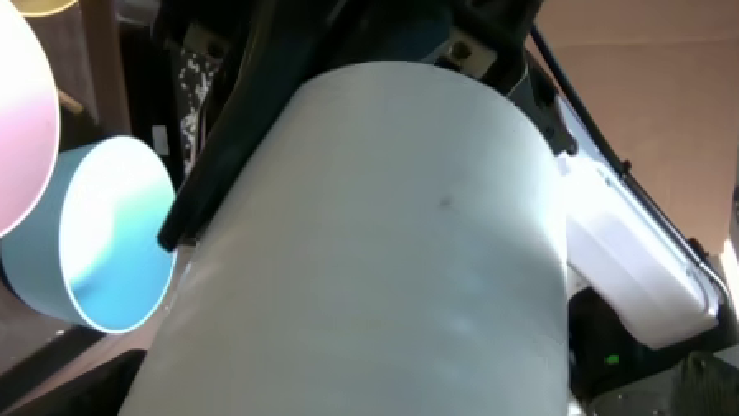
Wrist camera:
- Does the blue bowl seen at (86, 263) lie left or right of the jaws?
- Left
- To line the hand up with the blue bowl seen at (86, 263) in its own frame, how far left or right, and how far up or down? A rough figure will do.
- 9 in to the left and 5 in down
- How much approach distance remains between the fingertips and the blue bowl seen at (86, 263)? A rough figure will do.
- 9 in
